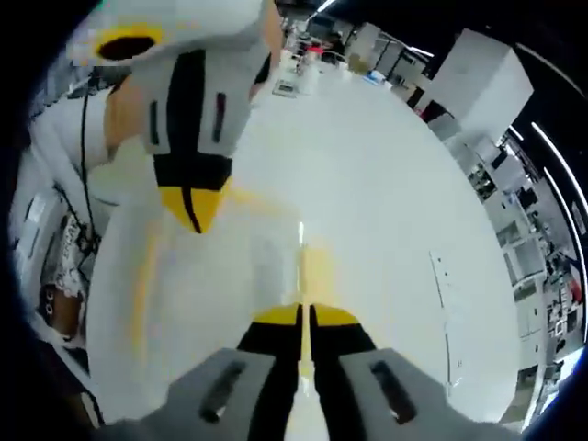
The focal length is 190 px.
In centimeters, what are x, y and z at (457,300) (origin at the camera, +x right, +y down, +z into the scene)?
(31.2, 16.5, 27.8)

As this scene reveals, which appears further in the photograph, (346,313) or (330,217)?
(330,217)

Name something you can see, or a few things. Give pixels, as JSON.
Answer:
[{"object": "yellow latch", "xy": [312, 271]}]

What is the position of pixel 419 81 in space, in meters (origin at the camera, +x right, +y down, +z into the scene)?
(2.164, -2.625, 2.438)

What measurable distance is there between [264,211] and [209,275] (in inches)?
4.48

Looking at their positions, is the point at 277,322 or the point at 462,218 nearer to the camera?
the point at 277,322

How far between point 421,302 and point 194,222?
32.9cm

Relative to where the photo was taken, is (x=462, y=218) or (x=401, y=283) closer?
(x=401, y=283)

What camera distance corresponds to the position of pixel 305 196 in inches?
11.85

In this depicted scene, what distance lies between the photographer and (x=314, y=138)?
0.41 meters

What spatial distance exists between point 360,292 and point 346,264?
4.4 cm

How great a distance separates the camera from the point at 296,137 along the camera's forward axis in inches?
15.24

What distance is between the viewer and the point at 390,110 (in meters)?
0.80

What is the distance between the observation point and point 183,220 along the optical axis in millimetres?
121

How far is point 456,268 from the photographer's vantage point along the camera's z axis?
1.065ft

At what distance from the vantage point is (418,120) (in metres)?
0.94

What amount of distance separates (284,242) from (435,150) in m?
0.87

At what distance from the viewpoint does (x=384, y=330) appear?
8.48 inches
